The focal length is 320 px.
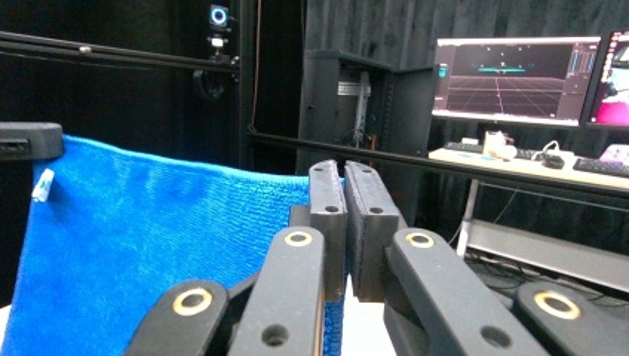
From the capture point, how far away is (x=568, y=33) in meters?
1.551

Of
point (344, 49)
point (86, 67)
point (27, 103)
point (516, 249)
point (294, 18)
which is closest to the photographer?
point (27, 103)

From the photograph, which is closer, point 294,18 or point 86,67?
point 86,67

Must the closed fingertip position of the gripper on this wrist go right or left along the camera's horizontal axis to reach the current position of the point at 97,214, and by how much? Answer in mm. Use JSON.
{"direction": "left", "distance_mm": 156}

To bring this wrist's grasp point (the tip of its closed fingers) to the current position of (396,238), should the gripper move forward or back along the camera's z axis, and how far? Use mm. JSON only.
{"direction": "back", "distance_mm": 41}

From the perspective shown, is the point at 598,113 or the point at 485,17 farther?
the point at 485,17

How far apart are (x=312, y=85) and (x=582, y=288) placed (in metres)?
1.752

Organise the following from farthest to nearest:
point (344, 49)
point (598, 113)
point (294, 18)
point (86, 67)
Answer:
point (344, 49) → point (294, 18) → point (598, 113) → point (86, 67)

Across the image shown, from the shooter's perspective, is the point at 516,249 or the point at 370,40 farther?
the point at 370,40

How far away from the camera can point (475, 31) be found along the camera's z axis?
1.776 metres

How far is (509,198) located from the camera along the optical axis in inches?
67.81

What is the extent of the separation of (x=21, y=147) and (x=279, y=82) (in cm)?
155.5

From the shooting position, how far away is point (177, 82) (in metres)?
1.351

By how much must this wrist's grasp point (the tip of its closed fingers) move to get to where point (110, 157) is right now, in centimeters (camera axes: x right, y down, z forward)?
(-14.5, -2.0, 10.2)

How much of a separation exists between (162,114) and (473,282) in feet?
4.794

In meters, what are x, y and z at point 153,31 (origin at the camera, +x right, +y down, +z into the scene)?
(-0.624, -0.567, 1.245)

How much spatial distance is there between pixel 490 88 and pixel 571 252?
0.789 m

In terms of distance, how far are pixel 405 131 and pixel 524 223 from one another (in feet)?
2.679

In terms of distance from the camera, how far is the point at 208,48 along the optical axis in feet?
4.730

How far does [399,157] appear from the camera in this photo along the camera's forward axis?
114.5 cm

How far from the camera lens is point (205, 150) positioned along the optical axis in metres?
1.537

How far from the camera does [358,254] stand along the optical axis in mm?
80

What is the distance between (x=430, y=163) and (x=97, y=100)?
1178mm

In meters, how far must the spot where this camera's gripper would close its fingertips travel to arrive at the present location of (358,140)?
2.091

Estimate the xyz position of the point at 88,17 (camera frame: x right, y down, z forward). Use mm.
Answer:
(-754, -537, 1069)

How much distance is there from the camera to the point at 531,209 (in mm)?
1712

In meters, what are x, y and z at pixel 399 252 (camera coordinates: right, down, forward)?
(0.018, 0.016, 0.067)
